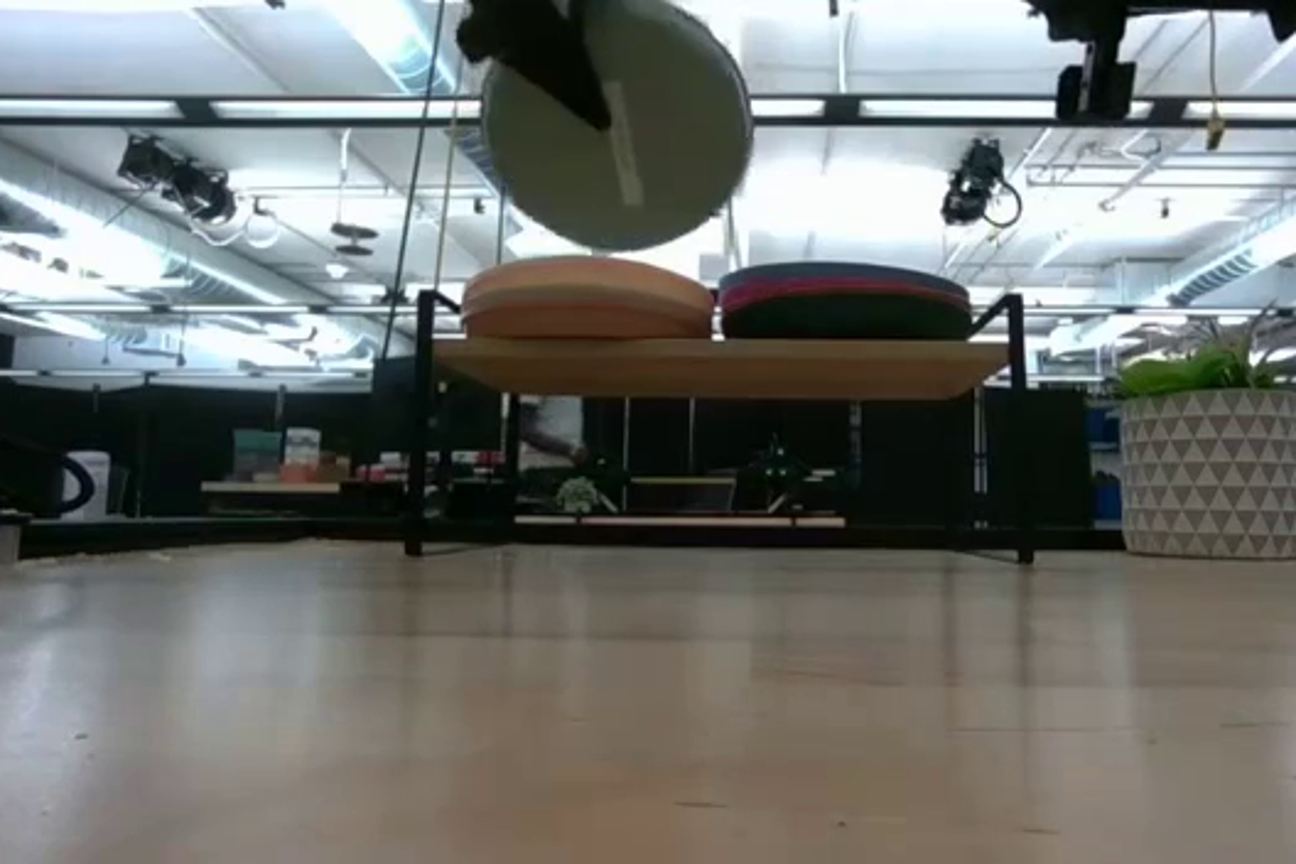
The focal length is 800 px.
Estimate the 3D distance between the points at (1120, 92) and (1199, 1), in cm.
7.7
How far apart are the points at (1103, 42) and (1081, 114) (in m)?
0.04
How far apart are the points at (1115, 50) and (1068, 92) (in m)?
0.04
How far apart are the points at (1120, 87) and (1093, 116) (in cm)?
2.1
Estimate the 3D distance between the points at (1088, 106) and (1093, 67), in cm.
2.2
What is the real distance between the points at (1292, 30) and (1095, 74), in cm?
12.4
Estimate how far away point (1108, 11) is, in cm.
44.9
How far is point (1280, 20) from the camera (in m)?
0.50
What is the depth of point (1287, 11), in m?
0.49
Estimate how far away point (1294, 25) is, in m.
0.49
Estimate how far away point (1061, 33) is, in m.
0.49
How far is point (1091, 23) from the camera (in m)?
0.46
